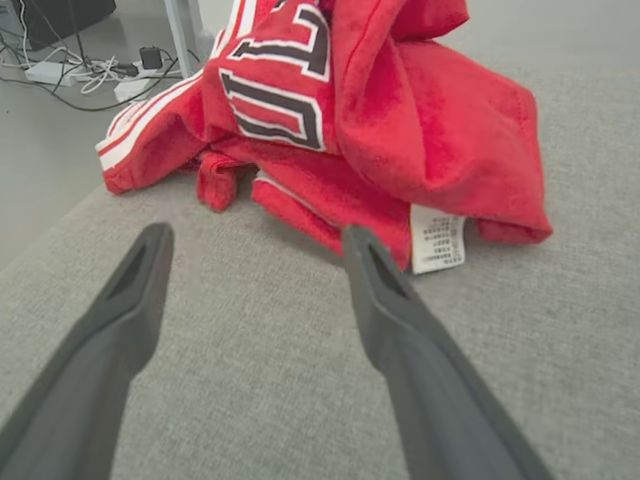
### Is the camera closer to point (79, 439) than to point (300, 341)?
Yep.

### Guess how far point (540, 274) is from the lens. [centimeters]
19.1cm.

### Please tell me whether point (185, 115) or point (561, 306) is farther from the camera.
Point (185, 115).

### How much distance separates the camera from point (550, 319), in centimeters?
17.7cm.

